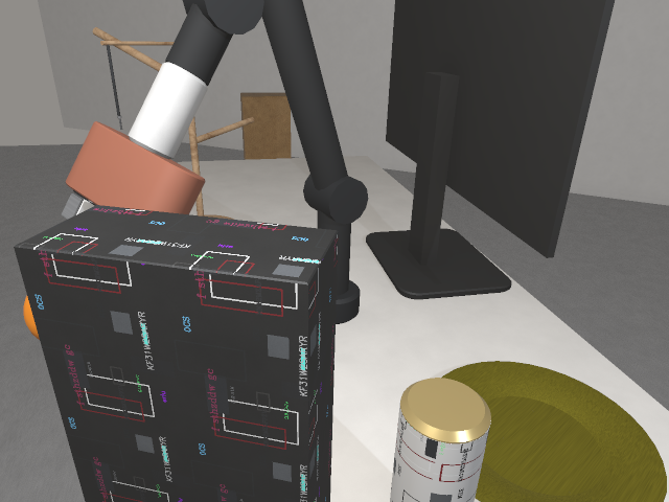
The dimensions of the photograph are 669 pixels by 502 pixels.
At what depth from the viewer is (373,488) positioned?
15.22 inches

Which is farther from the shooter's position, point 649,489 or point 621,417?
point 621,417

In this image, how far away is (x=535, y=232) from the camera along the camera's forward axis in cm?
48.7

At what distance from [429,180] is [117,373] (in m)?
0.509

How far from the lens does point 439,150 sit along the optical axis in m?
0.659

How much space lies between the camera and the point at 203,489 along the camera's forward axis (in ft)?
0.967

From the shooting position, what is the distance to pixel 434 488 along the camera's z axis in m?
0.281

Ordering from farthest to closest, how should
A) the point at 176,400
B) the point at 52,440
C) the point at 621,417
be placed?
the point at 52,440
the point at 621,417
the point at 176,400

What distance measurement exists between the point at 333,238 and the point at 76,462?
0.223m

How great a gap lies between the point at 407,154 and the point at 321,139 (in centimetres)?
36.3

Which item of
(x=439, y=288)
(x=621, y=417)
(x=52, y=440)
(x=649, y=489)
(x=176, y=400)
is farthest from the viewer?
(x=52, y=440)

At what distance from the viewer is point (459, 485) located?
280mm

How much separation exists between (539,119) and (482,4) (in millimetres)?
184

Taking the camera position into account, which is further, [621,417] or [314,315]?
[621,417]

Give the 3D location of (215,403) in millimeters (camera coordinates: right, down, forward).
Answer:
(-64, 82, 262)

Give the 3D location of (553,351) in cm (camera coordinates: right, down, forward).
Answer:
(25.3, 11.6, 55.8)

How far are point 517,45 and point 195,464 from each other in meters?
0.480

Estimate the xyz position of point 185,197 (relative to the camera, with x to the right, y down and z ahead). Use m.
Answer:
(-0.126, -0.045, 0.408)

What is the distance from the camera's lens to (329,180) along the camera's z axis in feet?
1.727

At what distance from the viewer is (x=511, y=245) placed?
258.1cm

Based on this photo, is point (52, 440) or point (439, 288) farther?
point (52, 440)

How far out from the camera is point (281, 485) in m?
0.278

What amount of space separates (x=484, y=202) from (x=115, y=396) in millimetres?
456
